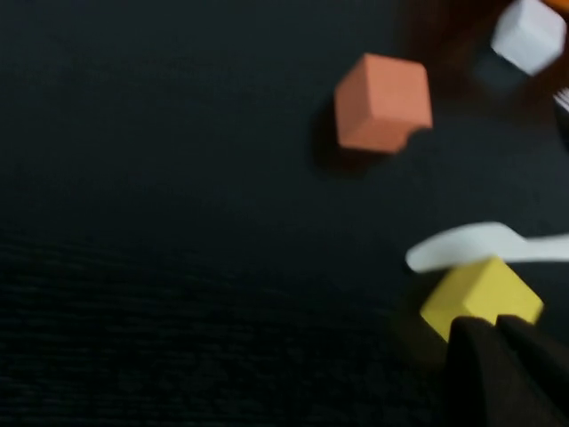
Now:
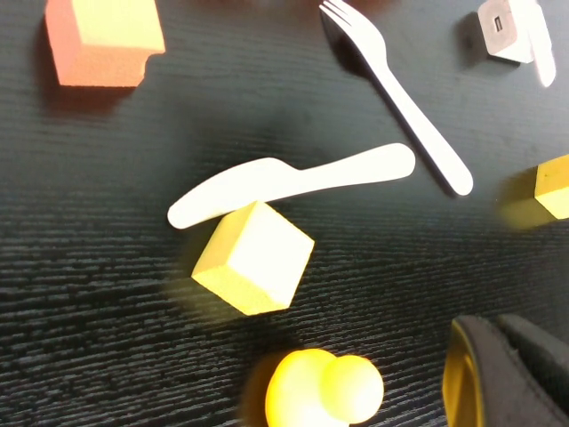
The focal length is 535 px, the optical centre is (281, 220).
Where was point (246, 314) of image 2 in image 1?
hidden
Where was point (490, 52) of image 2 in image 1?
out of view
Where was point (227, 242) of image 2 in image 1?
[460, 288]
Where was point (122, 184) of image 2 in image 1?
[372, 227]
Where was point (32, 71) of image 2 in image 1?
[318, 132]
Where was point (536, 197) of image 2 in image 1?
out of view
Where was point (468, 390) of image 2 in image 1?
on the gripper
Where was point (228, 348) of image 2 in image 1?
hidden
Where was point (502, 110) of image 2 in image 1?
out of view
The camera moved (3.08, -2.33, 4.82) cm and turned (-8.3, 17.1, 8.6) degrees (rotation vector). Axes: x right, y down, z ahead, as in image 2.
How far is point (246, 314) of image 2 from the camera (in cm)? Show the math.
In image 1: hidden, so can't triangulate
Depth ≈ 25.8 cm
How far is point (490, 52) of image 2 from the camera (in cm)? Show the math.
In image 1: out of view, so can't triangulate
Depth ≈ 45.6 cm
